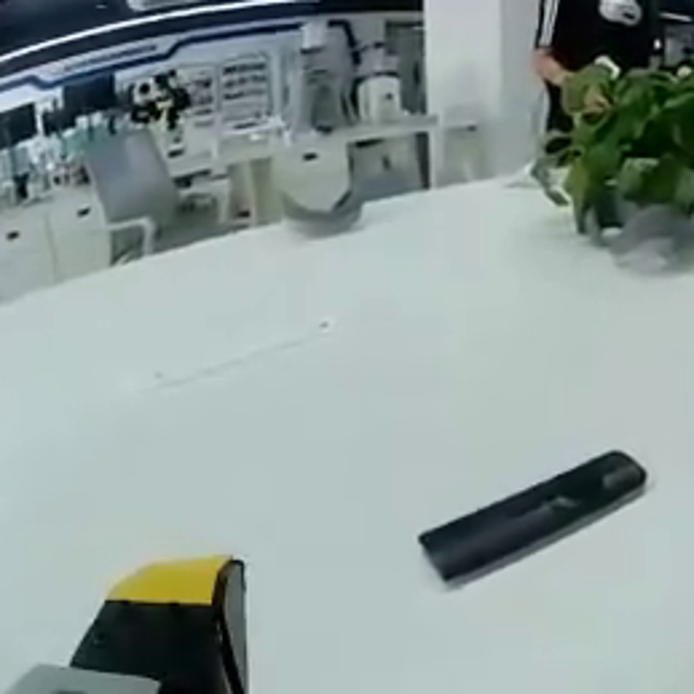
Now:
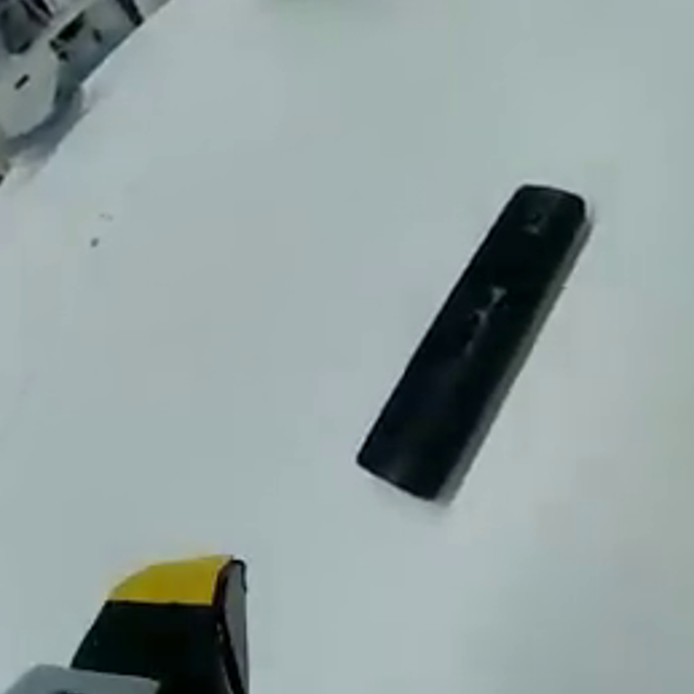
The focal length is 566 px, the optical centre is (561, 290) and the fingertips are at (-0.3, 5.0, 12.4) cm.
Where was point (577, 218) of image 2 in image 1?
[637, 484]
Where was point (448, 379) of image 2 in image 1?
[500, 527]
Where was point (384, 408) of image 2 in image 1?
[454, 521]
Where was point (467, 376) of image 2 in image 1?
[513, 531]
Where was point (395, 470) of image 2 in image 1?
[437, 556]
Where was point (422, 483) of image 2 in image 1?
[447, 571]
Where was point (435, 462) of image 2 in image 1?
[462, 564]
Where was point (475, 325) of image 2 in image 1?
[535, 509]
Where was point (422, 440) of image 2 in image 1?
[462, 550]
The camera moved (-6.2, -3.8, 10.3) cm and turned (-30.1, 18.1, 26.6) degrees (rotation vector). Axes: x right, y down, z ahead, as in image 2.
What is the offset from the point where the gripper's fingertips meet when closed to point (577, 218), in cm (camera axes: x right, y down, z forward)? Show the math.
Same point in image 1: (637, 484)
Lens distortion: too large to triangulate
Depth ≈ 26.2 cm
Right of the camera = (x − centre x) × depth ÷ focal length = (577 − 561) × 26.2 ÷ 566 = 0.7 cm
Down from the camera = (y − centre y) × depth ÷ focal length = (218 − 290) × 26.2 ÷ 566 = -3.3 cm
Offset = (right, down, depth) − fingertips = (0.7, -3.3, 26.2) − (-0.3, 5.0, 12.4) = (1.0, -8.3, 13.8) cm
Between the fingers? no
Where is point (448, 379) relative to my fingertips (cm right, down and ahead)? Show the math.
Same point in image 1: (500, 527)
Lens distortion: too large to triangulate
Depth ≈ 22.1 cm
Right of the camera = (x − centre x) × depth ÷ focal length = (448 − 561) × 22.1 ÷ 566 = -4.4 cm
Down from the camera = (y − centre y) × depth ÷ focal length = (379 − 290) × 22.1 ÷ 566 = 3.5 cm
Offset = (right, down, depth) − fingertips = (-4.4, 3.5, 22.1) − (-0.3, 5.0, 12.4) = (-4.1, -1.5, 9.7) cm
Between the fingers? no
